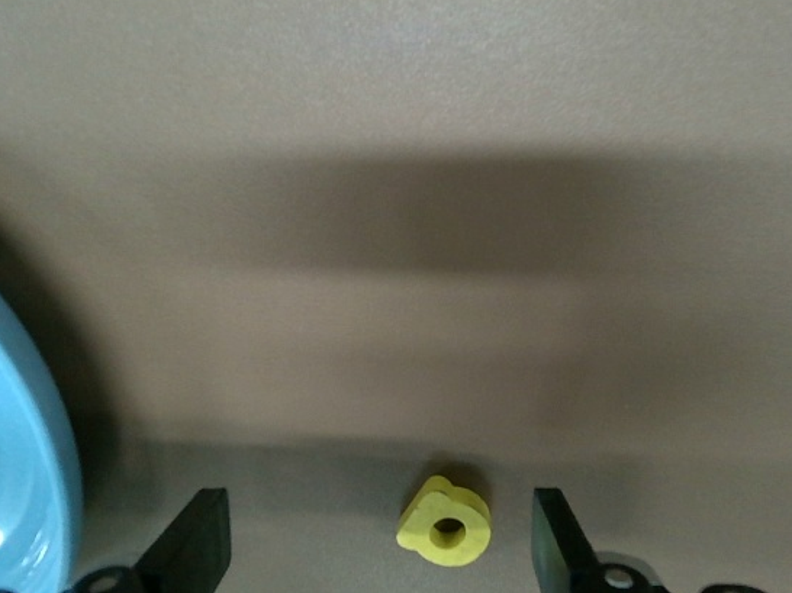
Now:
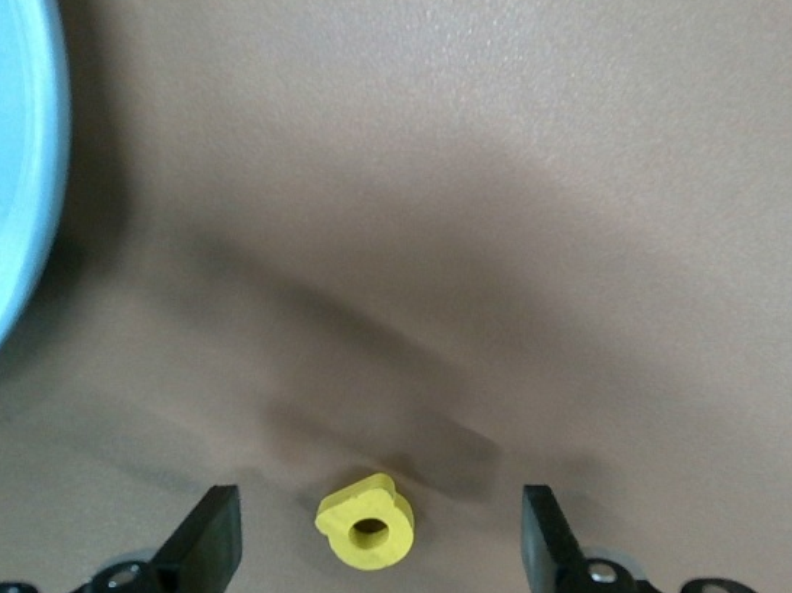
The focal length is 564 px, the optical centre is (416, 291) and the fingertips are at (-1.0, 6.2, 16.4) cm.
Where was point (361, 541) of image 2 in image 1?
[448, 542]
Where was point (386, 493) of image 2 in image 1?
[441, 495]
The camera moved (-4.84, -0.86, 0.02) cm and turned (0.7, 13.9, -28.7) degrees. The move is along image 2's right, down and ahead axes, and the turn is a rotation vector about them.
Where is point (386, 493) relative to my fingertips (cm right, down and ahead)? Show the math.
Match in image 1: (441, 495)
Lens distortion: small
Without the rotation = (441, 495) rotated by (-0.7, -13.9, 28.7) degrees = (199, 463)
Parallax in x = 199 − 386 = -187 px
Pixels from centre = 199 − 416 = -217 px
Depth = (focal length × move right − pixels from centre × move ahead) ÷ parallax = (564 × (-4.84) − (-217) × 0.02) ÷ (-187) = (-2729.76 − (-4.34)) ÷ (-187) = -2725.42 ÷ (-187) = 14.6 cm
Right of the camera = (x − centre x) × depth ÷ focal length = (386 − 416) × 14.6 ÷ 564 = -0.8 cm
Down from the camera = (y − centre y) × depth ÷ focal length = (493 − 291) × 14.6 ÷ 564 = 5.2 cm
Offset = (right, down, depth) − fingertips = (-0.8, 5.2, 14.6) − (-1.0, 6.2, 16.4) = (0.2, -1.0, -1.8) cm
If I closed now, would that point be between the fingertips? maybe
